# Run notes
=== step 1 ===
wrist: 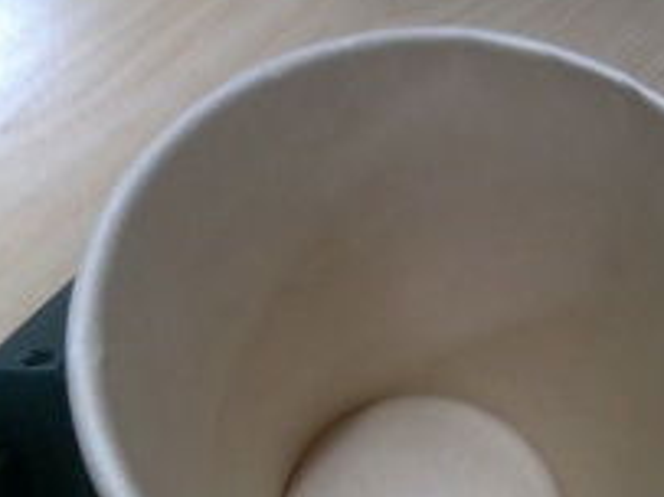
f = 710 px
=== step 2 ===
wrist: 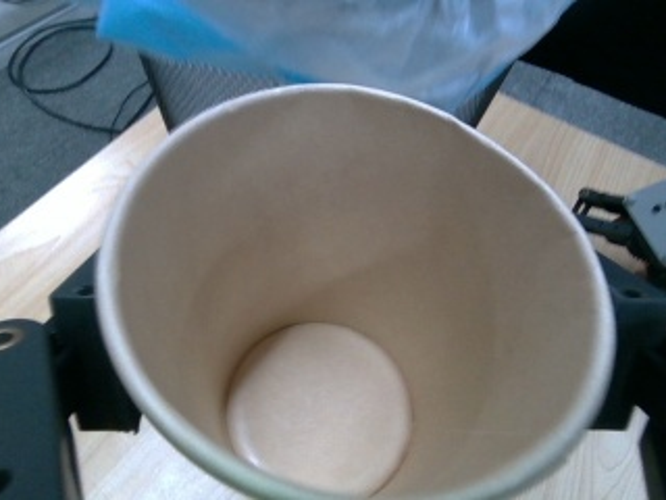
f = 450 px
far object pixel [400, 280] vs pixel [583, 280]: pixel [400, 280]
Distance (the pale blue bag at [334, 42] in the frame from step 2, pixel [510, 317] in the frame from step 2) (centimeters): 9.8
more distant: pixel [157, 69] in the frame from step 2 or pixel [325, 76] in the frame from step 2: pixel [157, 69] in the frame from step 2
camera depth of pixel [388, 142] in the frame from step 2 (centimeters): 9.5
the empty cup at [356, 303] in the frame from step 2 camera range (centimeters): 13.2
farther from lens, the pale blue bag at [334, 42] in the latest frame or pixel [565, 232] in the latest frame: pale blue bag at [334, 42] in the latest frame
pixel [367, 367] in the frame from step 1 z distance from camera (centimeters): 13.0
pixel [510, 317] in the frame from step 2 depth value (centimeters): 8.7
